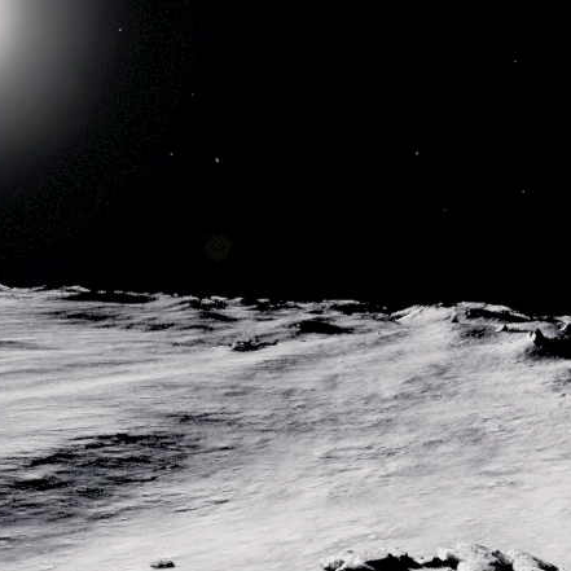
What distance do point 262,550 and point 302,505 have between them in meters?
6.41

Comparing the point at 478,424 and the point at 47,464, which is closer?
the point at 47,464

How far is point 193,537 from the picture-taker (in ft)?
57.4

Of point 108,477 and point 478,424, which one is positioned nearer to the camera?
point 108,477

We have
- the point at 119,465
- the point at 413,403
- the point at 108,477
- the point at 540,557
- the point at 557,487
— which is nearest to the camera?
the point at 540,557

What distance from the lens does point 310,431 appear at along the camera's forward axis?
38749 mm

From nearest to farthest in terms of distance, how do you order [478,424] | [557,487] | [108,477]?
[557,487] → [108,477] → [478,424]

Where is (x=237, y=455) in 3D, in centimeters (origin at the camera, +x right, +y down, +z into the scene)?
(-368, 1338, 3138)

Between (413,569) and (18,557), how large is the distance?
48.8ft

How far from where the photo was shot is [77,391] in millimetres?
53304

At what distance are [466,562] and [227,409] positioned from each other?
36634 mm

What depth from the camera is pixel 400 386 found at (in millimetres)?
59778

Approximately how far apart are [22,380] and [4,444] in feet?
174

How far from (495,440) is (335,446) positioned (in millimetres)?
14170

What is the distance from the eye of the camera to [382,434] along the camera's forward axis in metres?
38.7

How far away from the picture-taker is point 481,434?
3751 centimetres

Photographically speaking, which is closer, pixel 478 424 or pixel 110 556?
pixel 110 556

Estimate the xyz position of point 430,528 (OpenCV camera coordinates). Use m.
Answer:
(5.97, 10.11, 16.23)

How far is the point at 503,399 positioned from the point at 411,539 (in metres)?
40.2

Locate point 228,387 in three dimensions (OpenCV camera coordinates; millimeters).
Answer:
(-8166, 15238, 59219)

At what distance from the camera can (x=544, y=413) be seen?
41813 millimetres

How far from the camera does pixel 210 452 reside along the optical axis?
103 ft

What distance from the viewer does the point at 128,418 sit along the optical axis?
124 feet
